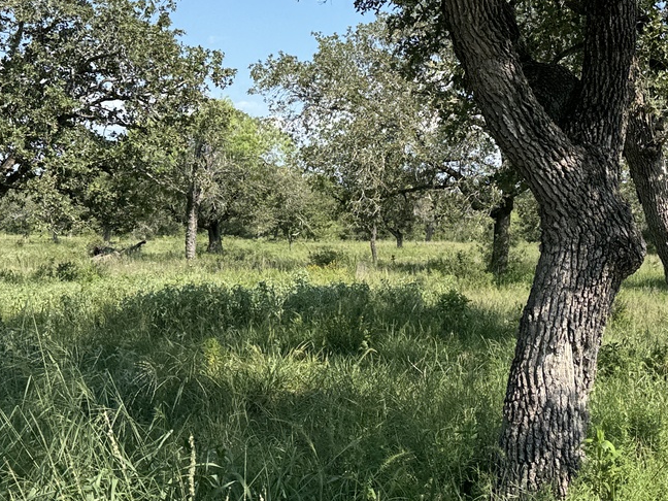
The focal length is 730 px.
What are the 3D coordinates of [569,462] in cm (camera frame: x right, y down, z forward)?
(152, 135, 460)

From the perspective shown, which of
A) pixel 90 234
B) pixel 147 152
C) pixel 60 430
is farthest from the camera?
pixel 90 234

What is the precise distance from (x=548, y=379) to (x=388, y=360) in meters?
3.60

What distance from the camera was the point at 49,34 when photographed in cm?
1866

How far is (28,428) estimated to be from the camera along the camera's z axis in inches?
183

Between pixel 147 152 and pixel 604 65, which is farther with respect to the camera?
pixel 147 152

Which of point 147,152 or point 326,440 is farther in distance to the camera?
point 147,152

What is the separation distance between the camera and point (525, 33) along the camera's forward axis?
330 inches

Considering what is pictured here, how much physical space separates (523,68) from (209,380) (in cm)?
411

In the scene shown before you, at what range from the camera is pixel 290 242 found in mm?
45182

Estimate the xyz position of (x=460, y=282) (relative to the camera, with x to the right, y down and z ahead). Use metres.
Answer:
(3.17, 0.79, 17.80)

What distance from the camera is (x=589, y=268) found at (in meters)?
4.59

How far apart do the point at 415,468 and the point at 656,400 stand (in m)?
2.73

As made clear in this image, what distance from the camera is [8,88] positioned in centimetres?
1803

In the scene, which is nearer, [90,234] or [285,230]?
[285,230]

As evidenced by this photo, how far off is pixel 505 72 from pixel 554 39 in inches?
149

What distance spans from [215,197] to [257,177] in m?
2.41

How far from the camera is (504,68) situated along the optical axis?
4.52 m

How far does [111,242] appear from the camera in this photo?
4533 centimetres

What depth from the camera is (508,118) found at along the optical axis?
4.58 meters

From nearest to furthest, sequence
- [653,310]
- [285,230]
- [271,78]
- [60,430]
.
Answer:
[60,430] → [653,310] → [271,78] → [285,230]

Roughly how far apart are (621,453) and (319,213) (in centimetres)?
3729

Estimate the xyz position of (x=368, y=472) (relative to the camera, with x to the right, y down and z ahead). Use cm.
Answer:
(25, 139, 479)
